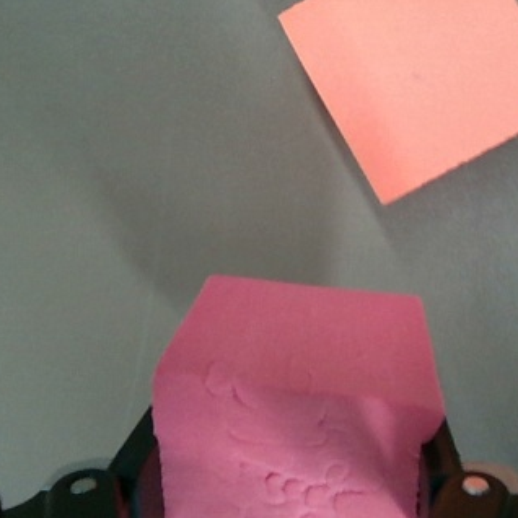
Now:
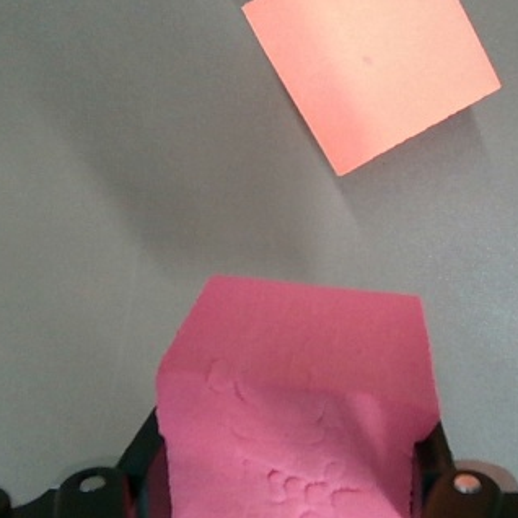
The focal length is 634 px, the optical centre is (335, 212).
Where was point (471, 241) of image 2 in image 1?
[515, 268]
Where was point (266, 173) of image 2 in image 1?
[294, 193]
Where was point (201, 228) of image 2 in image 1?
[223, 252]
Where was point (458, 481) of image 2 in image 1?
on the gripper
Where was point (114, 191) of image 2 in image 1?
[130, 211]
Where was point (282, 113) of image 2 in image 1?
[313, 128]
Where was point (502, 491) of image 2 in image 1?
on the gripper
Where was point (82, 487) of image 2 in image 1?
on the gripper
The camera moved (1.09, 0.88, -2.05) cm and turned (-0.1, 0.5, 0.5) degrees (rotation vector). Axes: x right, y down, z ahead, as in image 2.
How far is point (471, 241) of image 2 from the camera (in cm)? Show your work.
Same point in image 1: (515, 268)
Lens distortion: small
Corrected for the turn = (515, 268) rotated by (0.1, -0.5, -0.5) degrees = (509, 265)
Disparity in x = 509 − 471 = 38 px
Pixels from centre = 509 − 335 = 174 px
Depth = (focal length × move right − pixels from centre × move ahead) ÷ disparity = (634 × 1.09 − 174 × (-2.05)) ÷ 38 = (691.06 − (-356.7)) ÷ 38 = 1047.76 ÷ 38 = 27.6 cm
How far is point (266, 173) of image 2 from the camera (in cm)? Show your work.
Same point in image 1: (294, 193)
Lens distortion: small
Corrected for the turn = (294, 193) rotated by (0.1, -0.5, -0.5) degrees = (288, 192)
Disparity in x = 288 − 266 = 22 px
Pixels from centre = 288 − 335 = -47 px
Depth = (focal length × move right − pixels from centre × move ahead) ÷ disparity = (634 × 1.09 − (-47) × (-2.05)) ÷ 22 = (691.06 − 96.35) ÷ 22 = 594.71 ÷ 22 = 27.0 cm
